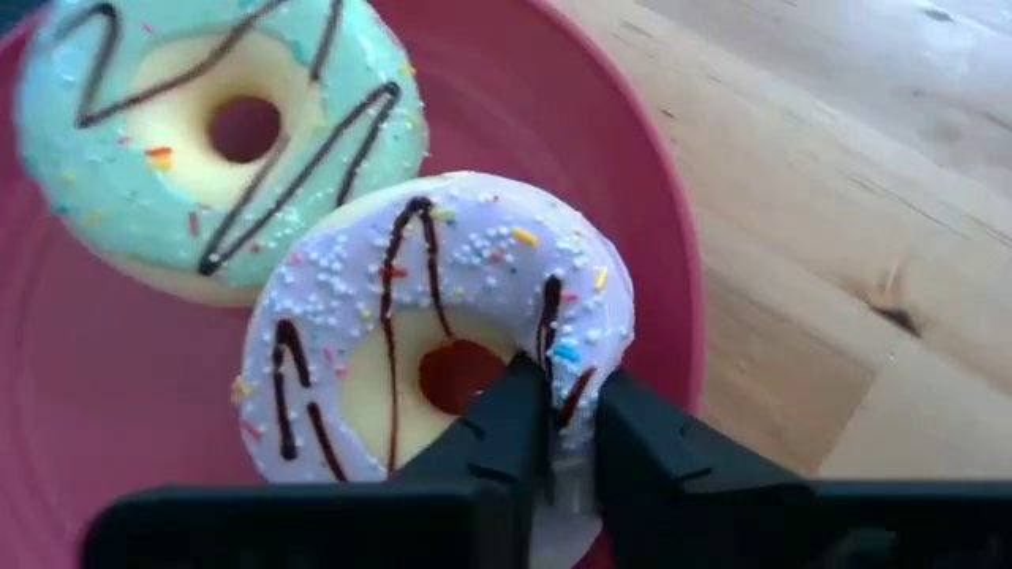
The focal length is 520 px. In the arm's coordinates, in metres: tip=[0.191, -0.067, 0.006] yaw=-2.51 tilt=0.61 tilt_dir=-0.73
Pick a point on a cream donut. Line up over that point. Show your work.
Cream donut: pixel (192, 215)
Where the gripper would land: (565, 374)
Gap right in the picture ≈ -0.074 m
Gap up in the picture ≈ 0.031 m
Picture right, in the arm's axes = (cos(yaw), sin(yaw)) = (cos(-2.51), sin(-2.51)) = (-0.807, -0.590)
Picture up, in the arm's axes = (-sin(yaw), cos(yaw)) = (0.590, -0.807)
Move = gap right × picture right + gap up × picture up = -0.074 × (-0.807, -0.590) + 0.031 × (0.590, -0.807) = (0.078, 0.019) m
New position = tip + move = (0.191, -0.067) + (0.078, 0.019) = (0.269, -0.048) m
Length of the move = √(0.078² + 0.019²) = 0.080 m
Lined up before moving (within 0.02 m)? 0.080 ≥ 0.02, so no
